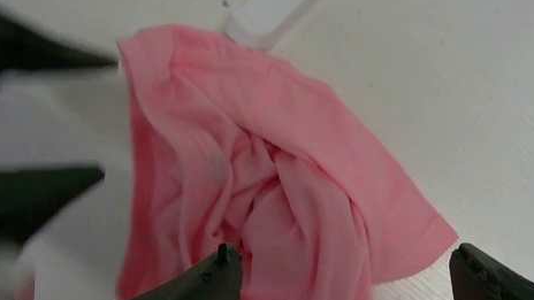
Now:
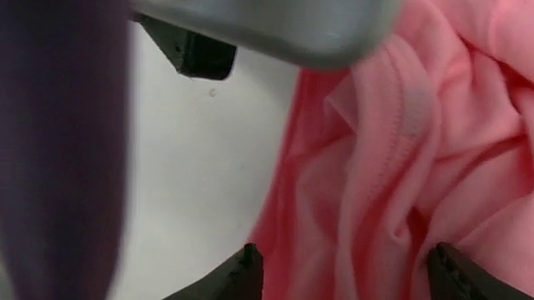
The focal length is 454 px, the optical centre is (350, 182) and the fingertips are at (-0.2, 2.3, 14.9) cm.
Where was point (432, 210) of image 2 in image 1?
[237, 225]
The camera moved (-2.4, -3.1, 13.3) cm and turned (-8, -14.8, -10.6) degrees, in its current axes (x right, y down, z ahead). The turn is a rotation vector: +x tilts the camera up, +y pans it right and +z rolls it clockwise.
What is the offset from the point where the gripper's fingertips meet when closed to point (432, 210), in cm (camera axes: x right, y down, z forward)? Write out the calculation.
In image 1: (237, 225)
Lens distortion: small
Without the rotation = (237, 225) rotated by (8, 14.8, 10.6) degrees = (356, 151)
Parallax in x = 356 - 432 = -76 px
Pixels from centre = 356 - 350 = 6 px
Depth = (focal length · move right - pixels from centre · move ahead) / parallax = (454 · (-2.4) - 6 · 13.3) / (-76) = (-1089.6 - 79.8) / (-76) = -1169.4 / (-76) = 15.4 cm
Right of the camera = (x - centre x) · depth / focal length = (432 - 350) · 15.4 / 454 = 2.8 cm
Down from the camera = (y - centre y) · depth / focal length = (210 - 182) · 15.4 / 454 = 0.9 cm
Offset = (right, down, depth) - fingertips = (2.8, 0.9, 15.4) - (-0.2, 2.3, 14.9) = (3.0, -1.4, 0.5) cm
Between the fingers? maybe
